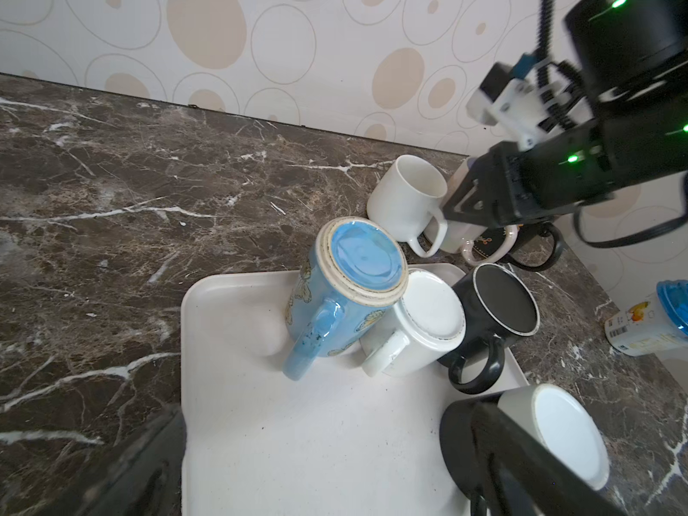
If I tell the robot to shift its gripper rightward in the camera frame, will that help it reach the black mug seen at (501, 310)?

yes

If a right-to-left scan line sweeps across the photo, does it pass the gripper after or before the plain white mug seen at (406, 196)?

after

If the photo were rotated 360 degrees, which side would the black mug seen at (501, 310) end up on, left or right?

right

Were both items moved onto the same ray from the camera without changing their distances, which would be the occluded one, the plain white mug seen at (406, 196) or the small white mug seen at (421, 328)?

the plain white mug

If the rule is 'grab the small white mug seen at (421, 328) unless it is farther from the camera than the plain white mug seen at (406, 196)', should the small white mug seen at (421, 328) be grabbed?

yes

